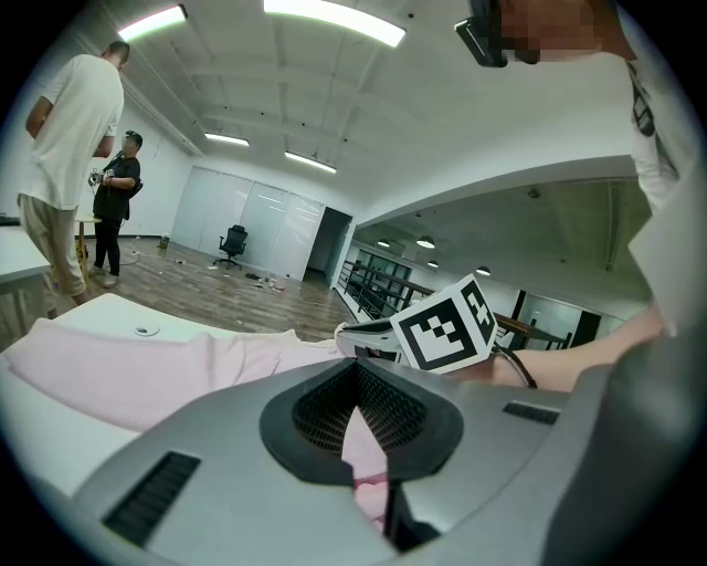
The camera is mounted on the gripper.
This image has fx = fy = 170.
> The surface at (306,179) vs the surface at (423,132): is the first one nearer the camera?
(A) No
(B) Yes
(A)
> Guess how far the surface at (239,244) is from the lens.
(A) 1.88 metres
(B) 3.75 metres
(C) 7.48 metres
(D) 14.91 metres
(B)
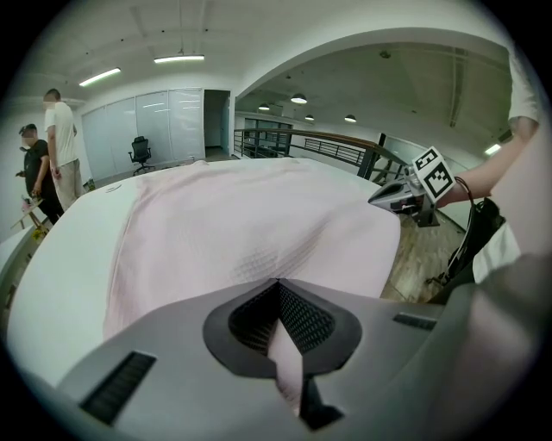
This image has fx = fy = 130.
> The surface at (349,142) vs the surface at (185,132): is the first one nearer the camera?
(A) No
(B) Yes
(B)
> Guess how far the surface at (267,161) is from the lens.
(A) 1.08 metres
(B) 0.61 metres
(B)
